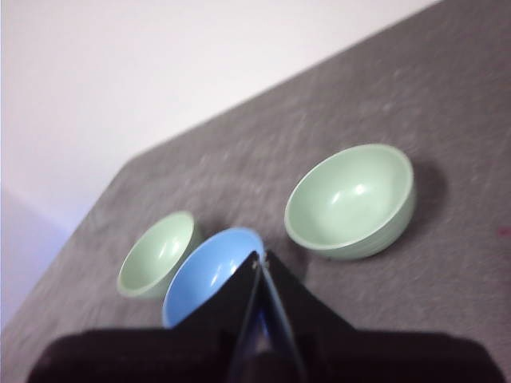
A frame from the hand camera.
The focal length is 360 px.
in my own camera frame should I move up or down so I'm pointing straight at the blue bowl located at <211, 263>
Down
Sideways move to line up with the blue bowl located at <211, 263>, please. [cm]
Left by 6.2 centimeters
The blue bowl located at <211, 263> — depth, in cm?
Roughly 45.0 centimeters
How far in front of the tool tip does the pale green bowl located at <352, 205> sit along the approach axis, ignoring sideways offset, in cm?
Roughly 26.2 centimeters
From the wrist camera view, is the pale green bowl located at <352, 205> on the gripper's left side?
Nope
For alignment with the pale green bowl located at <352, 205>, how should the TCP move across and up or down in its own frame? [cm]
Right by 10.4 centimeters, down by 9.3 centimeters
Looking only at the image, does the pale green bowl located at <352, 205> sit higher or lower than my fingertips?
Higher
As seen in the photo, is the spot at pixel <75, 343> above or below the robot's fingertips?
Below
